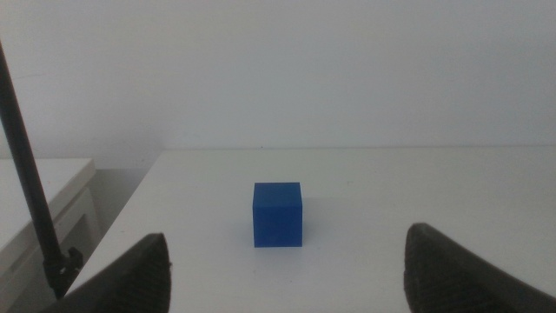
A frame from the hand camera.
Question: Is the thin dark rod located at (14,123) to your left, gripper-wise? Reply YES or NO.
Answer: YES

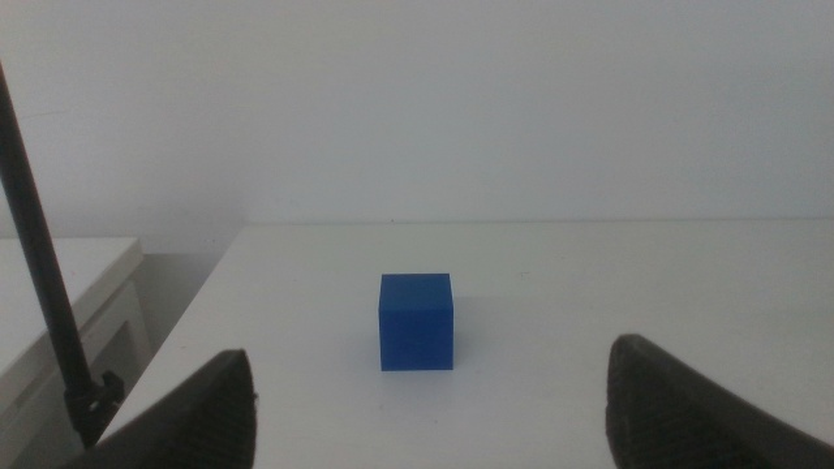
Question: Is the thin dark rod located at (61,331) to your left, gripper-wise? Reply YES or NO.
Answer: YES

